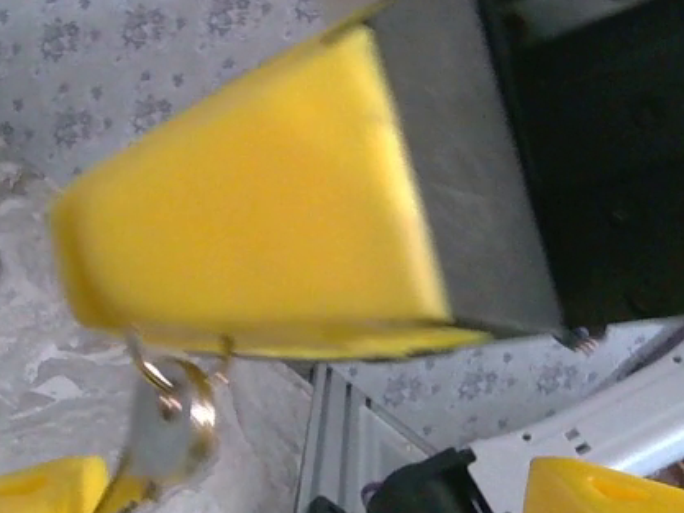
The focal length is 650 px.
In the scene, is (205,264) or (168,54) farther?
(168,54)

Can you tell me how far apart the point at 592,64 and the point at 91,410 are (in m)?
0.416

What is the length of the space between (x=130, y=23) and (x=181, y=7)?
52 mm

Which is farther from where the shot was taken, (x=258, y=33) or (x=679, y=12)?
(x=258, y=33)

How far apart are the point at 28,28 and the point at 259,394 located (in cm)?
41.9

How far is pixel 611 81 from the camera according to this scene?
0.313 ft

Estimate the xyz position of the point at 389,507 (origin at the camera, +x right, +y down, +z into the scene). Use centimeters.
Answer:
(2.8, 14.9, 38.5)

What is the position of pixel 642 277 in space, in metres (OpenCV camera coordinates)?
(0.044, 0.003, 0.097)

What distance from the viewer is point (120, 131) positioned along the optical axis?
635mm

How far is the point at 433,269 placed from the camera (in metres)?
0.065

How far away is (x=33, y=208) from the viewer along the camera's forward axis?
54.4 centimetres

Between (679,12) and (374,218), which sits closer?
(374,218)

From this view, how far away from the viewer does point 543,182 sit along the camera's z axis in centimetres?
10.1

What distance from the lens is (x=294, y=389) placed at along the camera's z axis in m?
0.650

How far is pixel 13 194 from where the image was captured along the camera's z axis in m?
0.540

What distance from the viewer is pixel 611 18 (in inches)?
3.73
